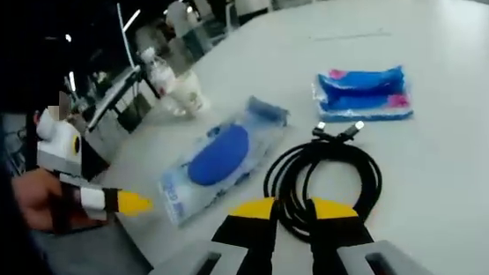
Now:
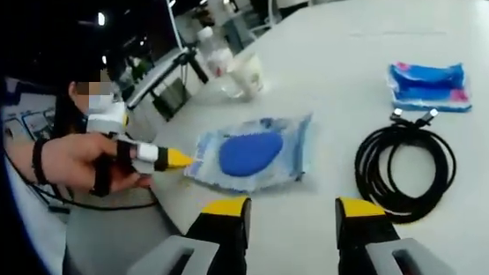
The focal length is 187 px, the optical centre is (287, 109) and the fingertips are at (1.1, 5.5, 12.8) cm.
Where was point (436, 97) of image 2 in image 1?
[371, 105]
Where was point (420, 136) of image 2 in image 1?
[344, 150]
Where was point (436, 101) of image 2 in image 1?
[370, 110]
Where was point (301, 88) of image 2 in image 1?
[237, 103]
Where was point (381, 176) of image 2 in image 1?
[296, 197]
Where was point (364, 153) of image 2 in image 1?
[272, 176]
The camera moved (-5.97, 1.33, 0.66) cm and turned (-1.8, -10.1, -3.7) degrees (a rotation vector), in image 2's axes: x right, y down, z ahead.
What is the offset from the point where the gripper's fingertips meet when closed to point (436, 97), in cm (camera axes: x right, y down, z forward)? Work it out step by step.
In image 1: (371, 105)
Lens distortion: too large to triangulate
Depth by eye ≈ 19.9 cm
Right of the camera ≈ 20.7 cm
Down from the camera ≈ -1.7 cm
Offset = (right, down, depth) - fingertips = (20.7, -1.7, 19.9) - (1.1, 5.5, 12.8) = (19.6, -7.2, 7.1) cm
Between the fingers? no
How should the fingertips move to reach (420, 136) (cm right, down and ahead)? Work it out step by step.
In image 1: (344, 150)
Lens distortion: too large to triangulate
Depth by eye ≈ 16.8 cm
Right of the camera ≈ 14.8 cm
Down from the camera ≈ 2.9 cm
Offset = (right, down, depth) - fingertips = (14.8, 2.9, 16.8) - (1.1, 5.5, 12.8) = (13.7, -2.6, 4.0) cm
Between the fingers? no
